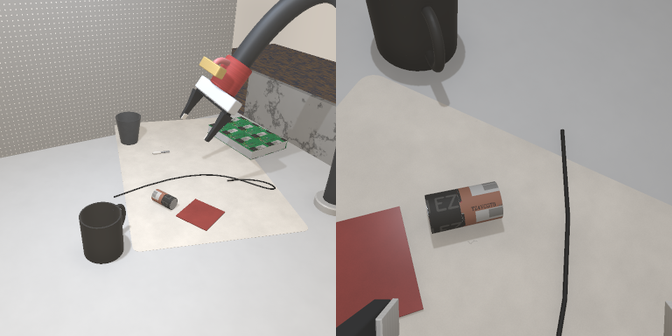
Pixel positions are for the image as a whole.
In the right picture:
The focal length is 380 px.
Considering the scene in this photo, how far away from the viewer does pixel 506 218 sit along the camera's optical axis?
0.343m

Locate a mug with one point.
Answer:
(412, 32)

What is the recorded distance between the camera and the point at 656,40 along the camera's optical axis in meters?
0.477

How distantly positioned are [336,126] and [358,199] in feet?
0.259

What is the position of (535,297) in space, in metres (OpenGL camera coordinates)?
(0.027, -0.109, -0.315)

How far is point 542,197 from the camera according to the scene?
1.172 feet

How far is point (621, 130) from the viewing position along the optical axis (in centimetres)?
40.5

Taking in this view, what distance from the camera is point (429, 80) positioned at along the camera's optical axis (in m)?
0.403

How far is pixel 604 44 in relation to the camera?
462mm

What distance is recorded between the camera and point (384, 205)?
0.336 meters

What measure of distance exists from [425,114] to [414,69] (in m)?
0.057

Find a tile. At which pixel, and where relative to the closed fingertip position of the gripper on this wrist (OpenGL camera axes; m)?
(349, 270), offset (-0.132, -0.026, -0.167)

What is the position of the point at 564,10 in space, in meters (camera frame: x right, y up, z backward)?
(0.078, 0.202, -0.480)

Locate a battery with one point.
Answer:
(464, 206)

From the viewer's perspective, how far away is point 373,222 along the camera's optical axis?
1.067 feet
